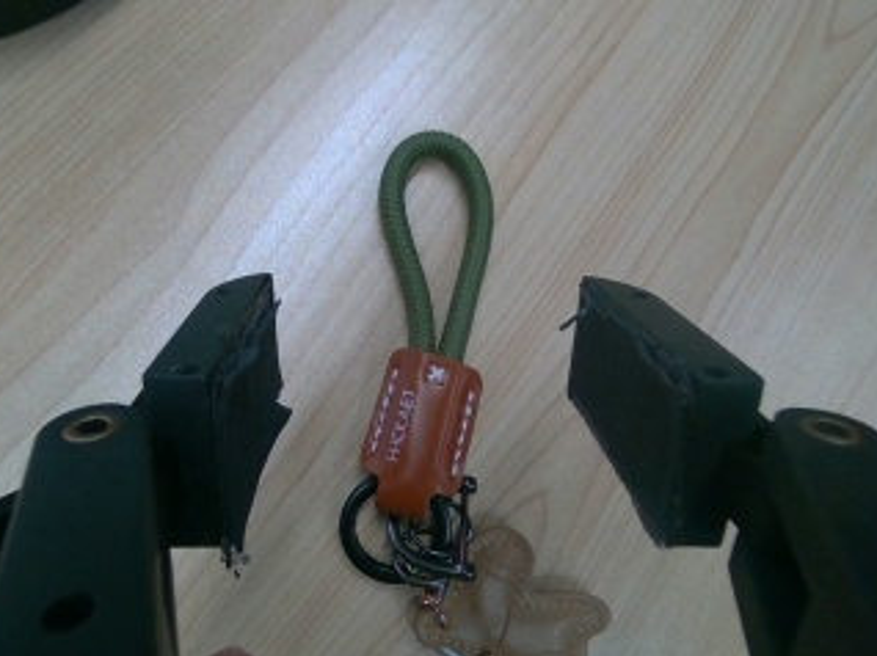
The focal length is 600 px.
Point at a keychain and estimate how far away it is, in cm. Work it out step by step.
Position in the image: (420, 486)
Endpoints: (404, 583), (429, 132)
Size in the image = √((429 − 404)² + (583 − 132)²) = 452 px
Real size ≈ 12.1 cm
Depth = focal length × real size ÷ size in the image = 600 × 12.1 ÷ 452 = 16.1 cm
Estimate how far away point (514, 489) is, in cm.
15.9
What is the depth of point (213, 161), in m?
0.167
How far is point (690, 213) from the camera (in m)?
0.181
